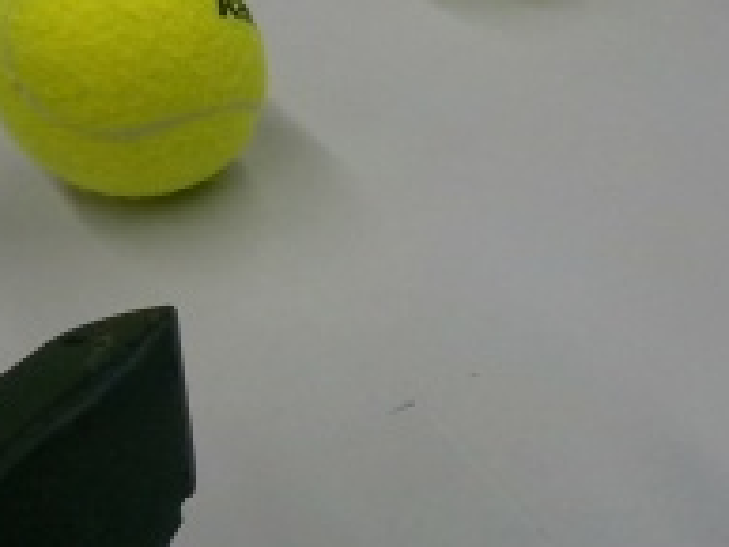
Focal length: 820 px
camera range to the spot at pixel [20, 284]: 216 mm
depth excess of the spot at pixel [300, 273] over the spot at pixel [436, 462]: 41 mm
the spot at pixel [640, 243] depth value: 231 mm
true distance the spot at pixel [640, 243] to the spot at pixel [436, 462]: 97 mm
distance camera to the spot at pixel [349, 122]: 268 mm
